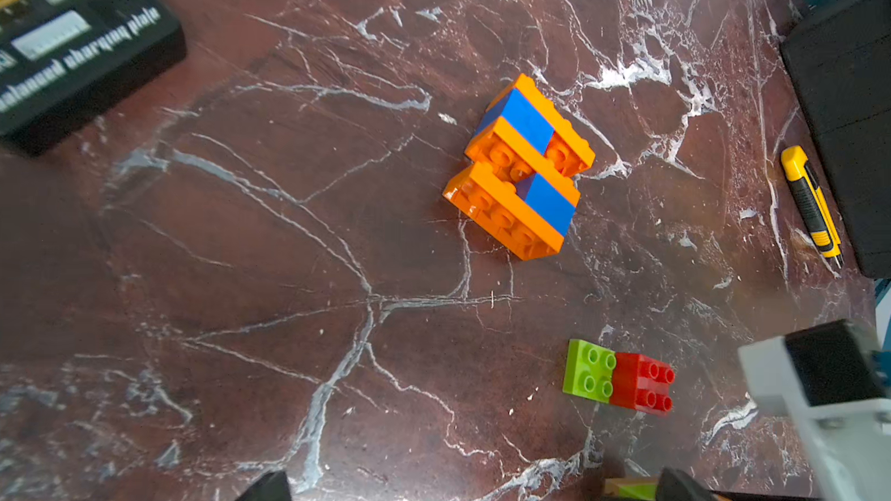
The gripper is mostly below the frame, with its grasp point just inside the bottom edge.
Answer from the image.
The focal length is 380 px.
Along the approach direction, how far is the orange-and-blue lego block past the fingertips? Give it in cm. Number only.
Answer: 15.0
Teleop question: on the wrist feed, do I drive up or down to aim at the orange-and-blue lego block?
Answer: up
How much do the fingers need to go left or right to get in line with the red square at (644, 384)? Give it in cm. Number only. Use signs: + is right.
Answer: 10.7
tool tip to the lime-green square at (589, 371), distance please
Give it in cm. Number only.
Answer: 16.1
In order to align with the orange-and-blue lego block, should the arm translate left or right?
Answer: right
Determine if the end effector, advanced 20 cm along its pointing direction, would still be short of the red square at (644, 384). Write 1 for yes and 0 for no.
Answer: 0
